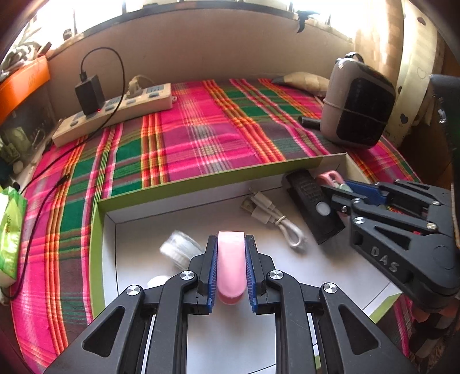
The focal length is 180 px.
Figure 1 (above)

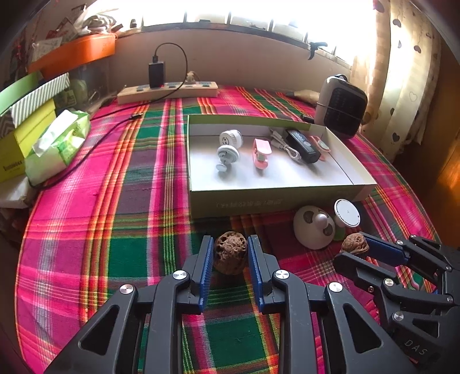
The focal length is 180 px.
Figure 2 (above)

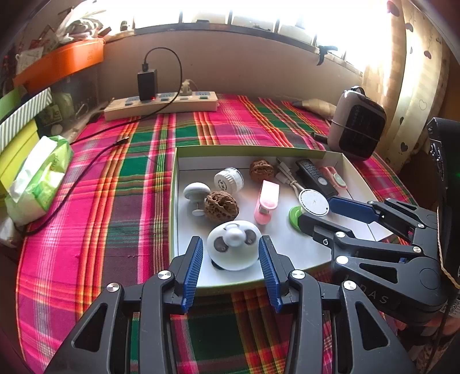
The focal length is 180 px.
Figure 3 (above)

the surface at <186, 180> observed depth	19.7 cm
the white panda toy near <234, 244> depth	13.2 cm
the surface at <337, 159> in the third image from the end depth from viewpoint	15.9 cm
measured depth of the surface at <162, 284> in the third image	7.0 cm
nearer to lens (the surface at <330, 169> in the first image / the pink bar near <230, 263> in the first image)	the pink bar near <230, 263> in the first image
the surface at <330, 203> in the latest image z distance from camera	16.7 cm
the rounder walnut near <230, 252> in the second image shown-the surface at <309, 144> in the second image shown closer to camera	the rounder walnut near <230, 252> in the second image shown
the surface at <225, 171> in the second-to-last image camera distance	20.0 cm
